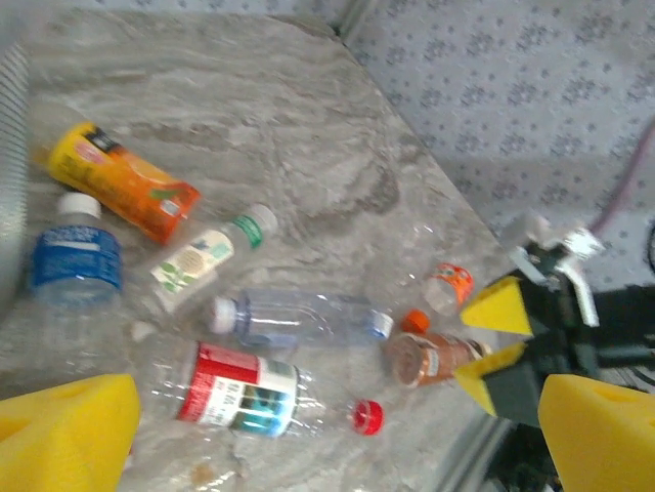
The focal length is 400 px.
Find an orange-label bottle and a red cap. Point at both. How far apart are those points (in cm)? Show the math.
Orange-label bottle: at (87, 161), depth ≈ 35.4 cm
Red cap: at (369, 414), depth ≈ 38.2 cm
Difference across the image ≈ 34.6 cm
Depth difference = 38.2 - 35.4 = 2.8 cm
Distance = √(difference across the image² + depth difference²) = √(34.6² + 2.8²) = 34.7 cm
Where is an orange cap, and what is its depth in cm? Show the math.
Position in the image: (417, 322)
Opposite edges: (401, 321), (429, 321)
Size in pixels = 429 - 401 = 28 px
True size ≈ 3.4 cm
Distance = focal length × true size / size in pixels = 400 × 3.4 / 28 = 48.6 cm
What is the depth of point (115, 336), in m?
0.347
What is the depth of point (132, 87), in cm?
48.5
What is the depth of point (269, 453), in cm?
36.4
